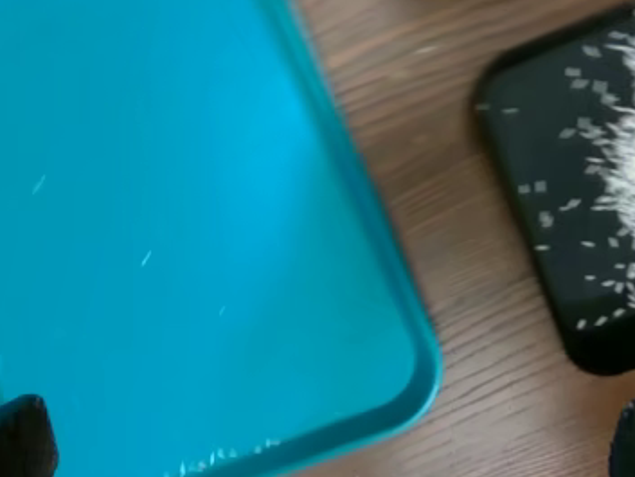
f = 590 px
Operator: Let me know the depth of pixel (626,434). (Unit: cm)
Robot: 9.1 centimetres
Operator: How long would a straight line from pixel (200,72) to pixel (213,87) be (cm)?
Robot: 1.1 centimetres
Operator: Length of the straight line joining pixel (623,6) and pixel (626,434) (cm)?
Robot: 29.4 centimetres
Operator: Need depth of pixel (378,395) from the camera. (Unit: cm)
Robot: 37.8 centimetres
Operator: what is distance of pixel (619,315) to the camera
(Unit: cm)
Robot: 34.9 centimetres
